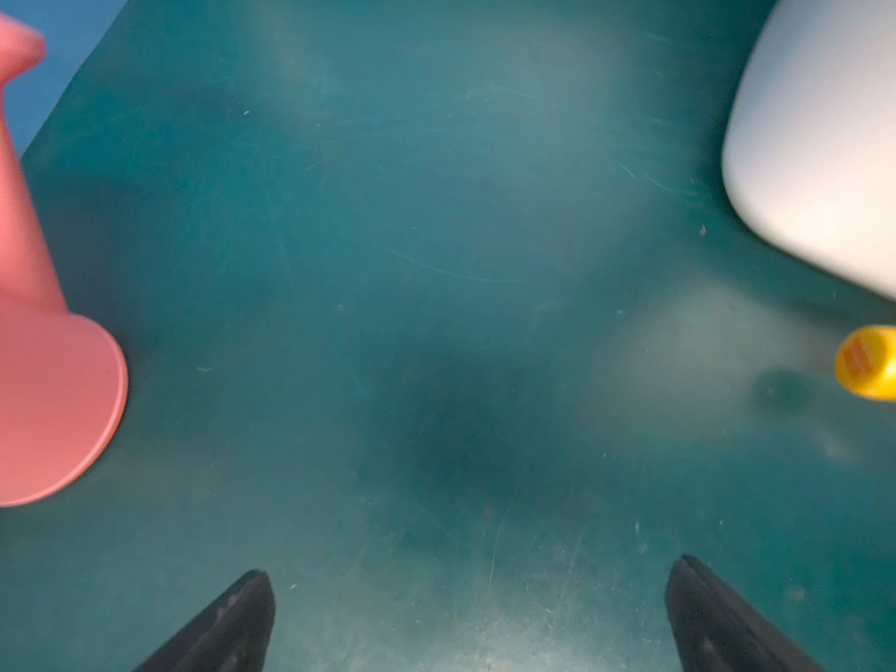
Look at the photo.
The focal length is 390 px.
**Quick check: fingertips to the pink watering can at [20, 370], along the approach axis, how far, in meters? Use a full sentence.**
The along-axis distance from the fingertips to the pink watering can at [20, 370] works out to 0.081 meters.

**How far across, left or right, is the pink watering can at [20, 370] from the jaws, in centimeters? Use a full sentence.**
I need to move sideways to line up with the pink watering can at [20, 370], and the move is 18.0 centimeters left.

